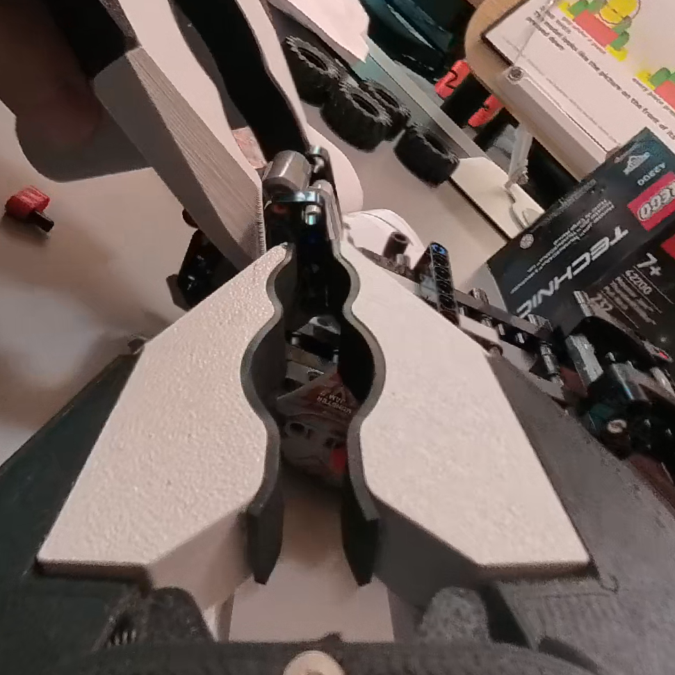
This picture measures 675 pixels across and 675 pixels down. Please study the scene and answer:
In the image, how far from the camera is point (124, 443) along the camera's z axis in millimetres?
78

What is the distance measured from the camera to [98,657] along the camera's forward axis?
0.174ft

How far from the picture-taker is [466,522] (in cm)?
7.0

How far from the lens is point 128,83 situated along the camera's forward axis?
11.7 cm

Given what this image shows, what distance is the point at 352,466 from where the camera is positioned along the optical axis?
0.249 ft

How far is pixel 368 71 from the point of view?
0.600 meters

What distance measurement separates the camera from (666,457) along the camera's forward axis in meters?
0.168

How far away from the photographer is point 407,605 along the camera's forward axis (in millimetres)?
196

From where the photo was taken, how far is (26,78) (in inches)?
4.98
